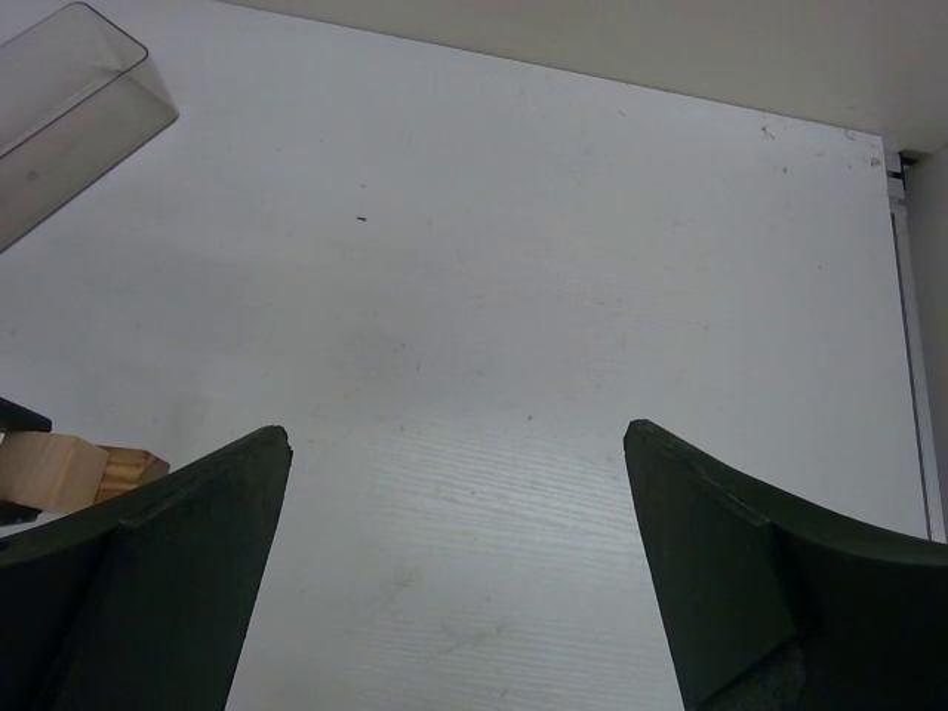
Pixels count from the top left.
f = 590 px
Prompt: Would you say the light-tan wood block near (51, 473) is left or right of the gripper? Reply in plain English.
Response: Should be left.

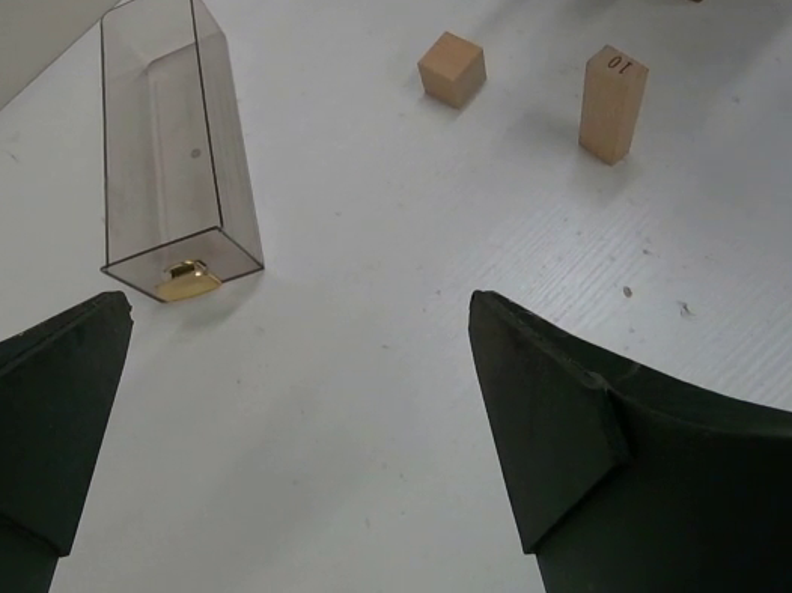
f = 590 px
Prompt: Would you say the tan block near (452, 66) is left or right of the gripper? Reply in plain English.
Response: Should be right.

